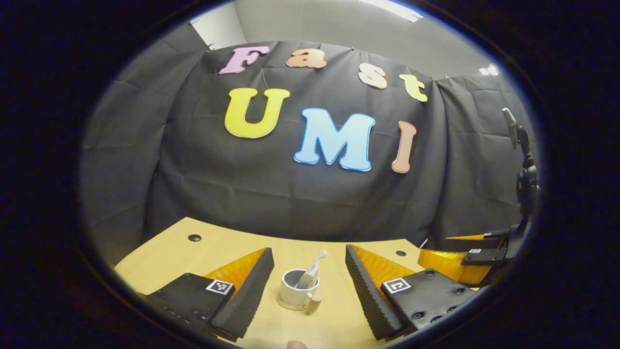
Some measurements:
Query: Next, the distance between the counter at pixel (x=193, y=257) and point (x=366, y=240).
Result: 0.870 m
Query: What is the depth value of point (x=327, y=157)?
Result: 0.772 m
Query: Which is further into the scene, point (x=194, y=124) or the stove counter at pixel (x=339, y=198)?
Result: no stove counter visible
